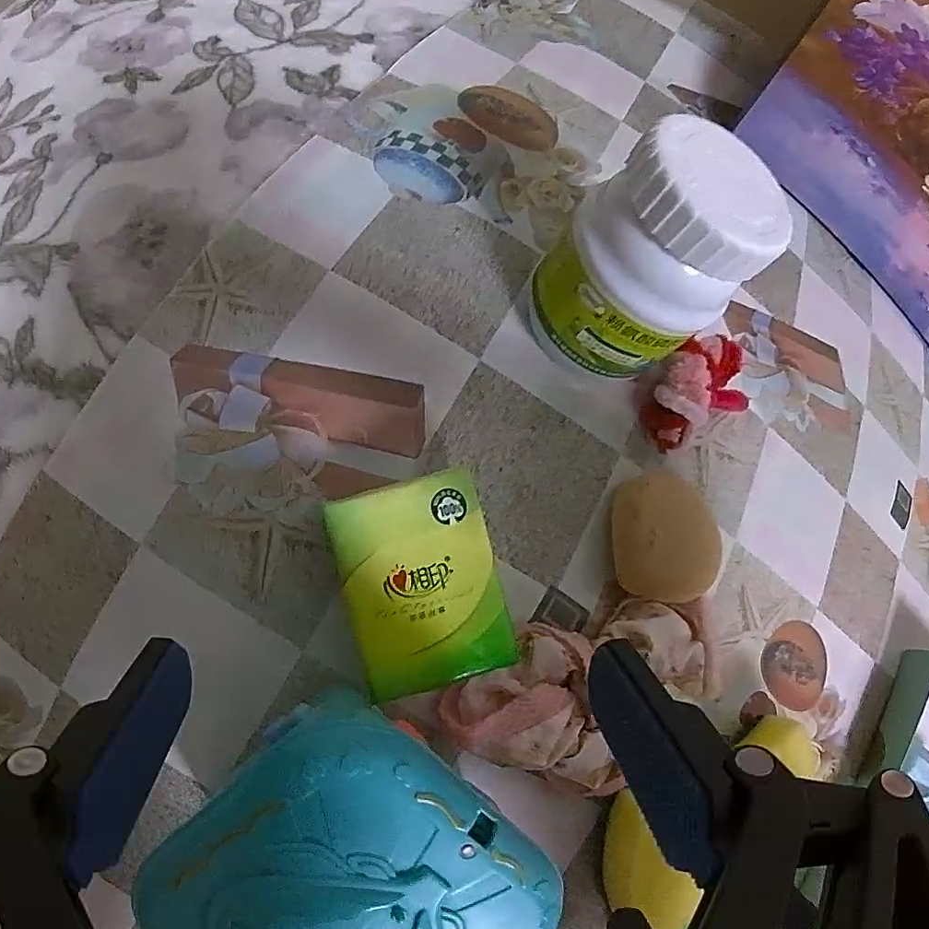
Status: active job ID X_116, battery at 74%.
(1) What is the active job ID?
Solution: The active job ID is X_116.
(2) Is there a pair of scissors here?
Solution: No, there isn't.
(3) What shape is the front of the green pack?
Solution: The front of the green pack is rectangular.
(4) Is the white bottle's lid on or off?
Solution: On
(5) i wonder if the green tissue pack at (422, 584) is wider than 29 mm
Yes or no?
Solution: Yes
